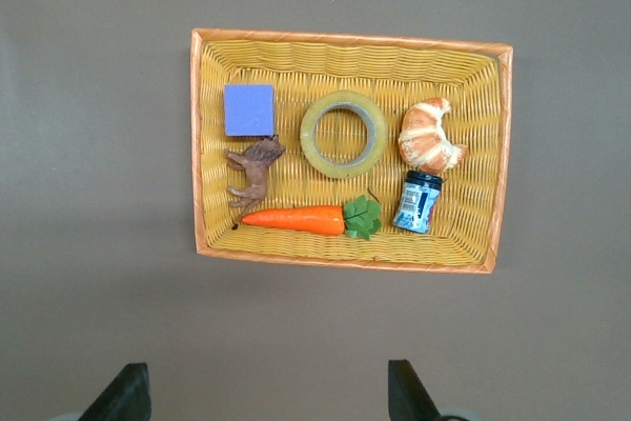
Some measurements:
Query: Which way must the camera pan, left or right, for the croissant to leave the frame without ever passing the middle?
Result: left
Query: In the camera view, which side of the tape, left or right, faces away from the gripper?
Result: right
